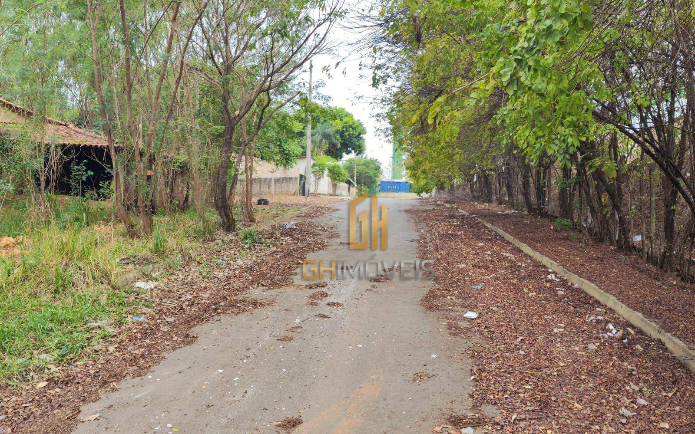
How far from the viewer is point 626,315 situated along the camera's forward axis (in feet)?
17.5

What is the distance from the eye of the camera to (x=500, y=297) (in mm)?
6484

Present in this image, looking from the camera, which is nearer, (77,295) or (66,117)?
(77,295)

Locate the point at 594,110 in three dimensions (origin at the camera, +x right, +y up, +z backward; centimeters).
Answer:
(357, 154, -633)

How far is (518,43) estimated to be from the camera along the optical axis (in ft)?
11.2

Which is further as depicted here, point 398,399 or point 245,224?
point 245,224

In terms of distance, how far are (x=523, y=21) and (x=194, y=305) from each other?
5335 mm

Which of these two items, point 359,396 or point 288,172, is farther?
point 288,172

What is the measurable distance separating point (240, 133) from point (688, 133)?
1049cm

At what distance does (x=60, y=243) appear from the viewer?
20.5 ft

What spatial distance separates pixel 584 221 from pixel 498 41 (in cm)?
931

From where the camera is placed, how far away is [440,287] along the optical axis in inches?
282

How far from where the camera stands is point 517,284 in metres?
7.14

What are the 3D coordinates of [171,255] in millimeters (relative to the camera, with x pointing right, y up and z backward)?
(-3122, -689, -7766)

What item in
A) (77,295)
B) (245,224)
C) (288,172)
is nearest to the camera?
(77,295)

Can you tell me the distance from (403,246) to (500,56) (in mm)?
7125

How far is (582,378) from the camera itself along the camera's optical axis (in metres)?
3.93

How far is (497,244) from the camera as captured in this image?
1091 cm

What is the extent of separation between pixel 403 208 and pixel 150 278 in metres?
19.4

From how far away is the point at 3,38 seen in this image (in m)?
8.81

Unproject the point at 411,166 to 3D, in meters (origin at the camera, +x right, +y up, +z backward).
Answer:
(3.42, 2.70, -23.56)

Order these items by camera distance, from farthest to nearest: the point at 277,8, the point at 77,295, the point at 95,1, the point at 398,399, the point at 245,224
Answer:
1. the point at 245,224
2. the point at 277,8
3. the point at 95,1
4. the point at 77,295
5. the point at 398,399

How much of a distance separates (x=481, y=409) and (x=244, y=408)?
6.06 feet
